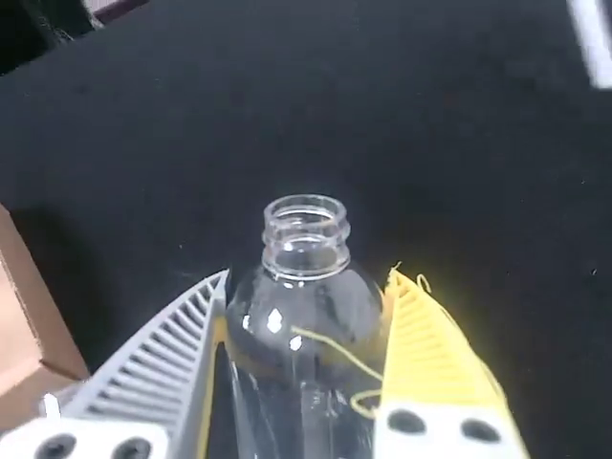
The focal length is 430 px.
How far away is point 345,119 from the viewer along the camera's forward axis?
0.341m

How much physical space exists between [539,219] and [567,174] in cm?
4.3

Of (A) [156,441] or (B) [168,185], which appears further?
(B) [168,185]

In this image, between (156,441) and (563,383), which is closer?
(156,441)

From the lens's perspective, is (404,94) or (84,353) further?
(404,94)

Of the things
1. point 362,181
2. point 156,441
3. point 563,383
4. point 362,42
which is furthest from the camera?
point 362,42

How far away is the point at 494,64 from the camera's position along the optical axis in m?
0.353

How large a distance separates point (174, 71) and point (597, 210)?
350 mm

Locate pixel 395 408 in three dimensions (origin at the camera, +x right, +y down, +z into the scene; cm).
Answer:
(1.8, 3.3, 7.8)

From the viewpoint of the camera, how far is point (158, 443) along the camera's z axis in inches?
2.79

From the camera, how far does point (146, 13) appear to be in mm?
458

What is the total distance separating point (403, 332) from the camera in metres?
0.103

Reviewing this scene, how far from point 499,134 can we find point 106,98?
0.327 meters

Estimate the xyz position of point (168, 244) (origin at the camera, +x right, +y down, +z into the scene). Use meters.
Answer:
(-0.084, 0.014, 0.289)

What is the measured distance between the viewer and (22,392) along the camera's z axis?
184 mm

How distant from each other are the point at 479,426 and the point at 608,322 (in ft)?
0.667

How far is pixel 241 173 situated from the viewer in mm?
319

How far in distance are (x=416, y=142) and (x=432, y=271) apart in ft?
0.351

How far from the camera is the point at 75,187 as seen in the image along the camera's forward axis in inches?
13.02

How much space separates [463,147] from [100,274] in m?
0.261

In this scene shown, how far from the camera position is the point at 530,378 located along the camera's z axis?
0.713 ft

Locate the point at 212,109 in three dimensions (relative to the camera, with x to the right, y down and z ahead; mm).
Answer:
(-69, -95, 365)

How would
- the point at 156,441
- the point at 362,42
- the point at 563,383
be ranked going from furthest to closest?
the point at 362,42 → the point at 563,383 → the point at 156,441
